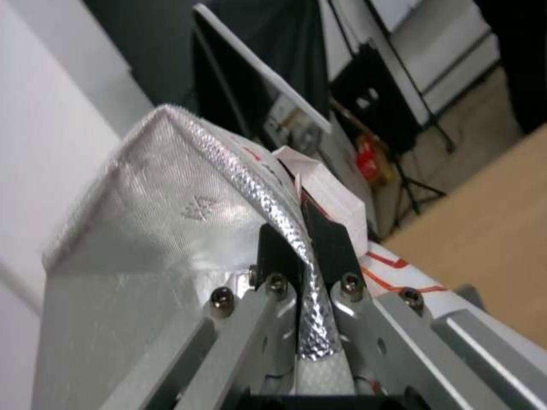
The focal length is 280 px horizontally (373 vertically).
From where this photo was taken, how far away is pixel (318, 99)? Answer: about 117.5cm
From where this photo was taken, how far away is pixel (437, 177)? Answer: about 204.0cm
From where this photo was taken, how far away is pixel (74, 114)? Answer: about 79.0cm
